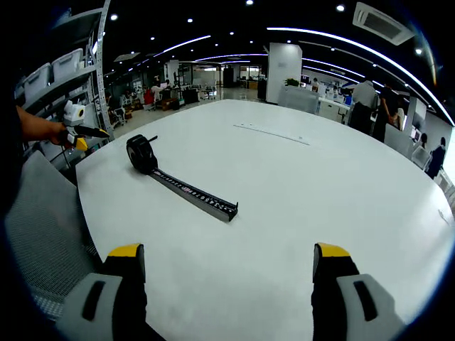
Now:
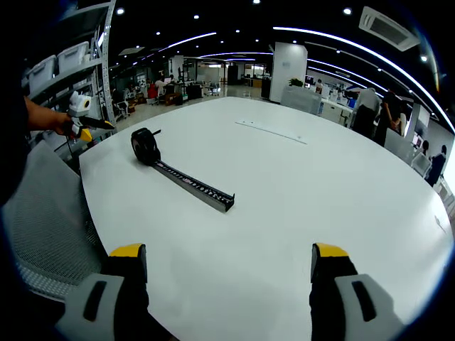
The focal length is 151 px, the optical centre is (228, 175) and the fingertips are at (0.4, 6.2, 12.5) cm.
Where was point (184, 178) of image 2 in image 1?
[183, 187]
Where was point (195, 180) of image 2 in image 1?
[195, 189]
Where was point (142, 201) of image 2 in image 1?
[140, 212]
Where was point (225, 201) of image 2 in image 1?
[228, 210]
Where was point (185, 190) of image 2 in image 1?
[185, 200]
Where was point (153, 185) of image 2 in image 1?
[151, 195]
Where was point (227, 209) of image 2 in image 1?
[230, 219]
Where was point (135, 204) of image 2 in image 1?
[133, 216]
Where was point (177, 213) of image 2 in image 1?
[177, 225]
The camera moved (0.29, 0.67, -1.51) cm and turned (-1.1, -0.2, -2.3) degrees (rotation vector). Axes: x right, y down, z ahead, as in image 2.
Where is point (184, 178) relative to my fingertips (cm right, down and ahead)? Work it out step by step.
Match in image 1: (183, 187)
Lens distortion: small
Without the rotation = (183, 187) rotated by (1.1, 0.2, 2.3) degrees = (183, 182)
Disparity in y = 182 - 178 = 4 px, too small to triangulate
Estimated depth ≈ 29.0 cm
Right of the camera ≈ -8.8 cm
Down from the camera ≈ 0.7 cm
From the fingertips = (right, down, depth) - fingertips = (-8.8, 0.7, 29.0) - (0.4, 6.2, 12.5) = (-9.2, -5.5, 16.5) cm
Would closing now pinch that exact spot? no
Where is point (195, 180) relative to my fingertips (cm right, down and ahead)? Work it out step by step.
Match in image 1: (195, 189)
Lens distortion: small
Without the rotation = (195, 189) rotated by (1.1, 0.2, 2.3) degrees = (195, 185)
Disparity in y = 185 - 180 = 5 px, too small to triangulate
Estimated depth ≈ 28.3 cm
Right of the camera ≈ -6.5 cm
Down from the camera ≈ 1.1 cm
From the fingertips = (right, down, depth) - fingertips = (-6.5, 1.1, 28.3) - (0.4, 6.2, 12.5) = (-6.9, -5.1, 15.8) cm
Would closing now pinch that exact spot? no
